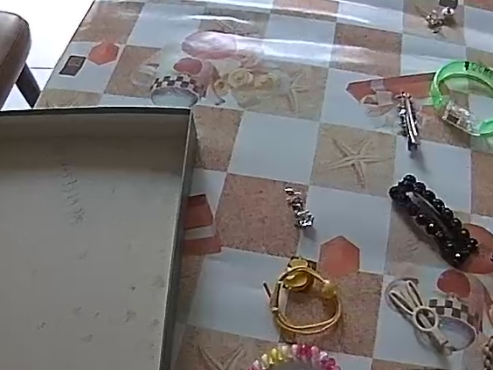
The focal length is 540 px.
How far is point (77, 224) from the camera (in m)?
0.41
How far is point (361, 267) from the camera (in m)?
0.40
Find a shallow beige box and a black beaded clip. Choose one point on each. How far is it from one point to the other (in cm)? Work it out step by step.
Shallow beige box: at (46, 268), depth ≈ 39.6 cm
Black beaded clip: at (410, 192), depth ≈ 41.3 cm
Gap in the image plane ≈ 28.9 cm
Depth gap = 41.3 − 39.6 = 1.7 cm
Distance = √(gap in the image plane² + depth gap²) = √(28.9² + 1.7²) = 28.9 cm
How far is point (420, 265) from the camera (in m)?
0.39
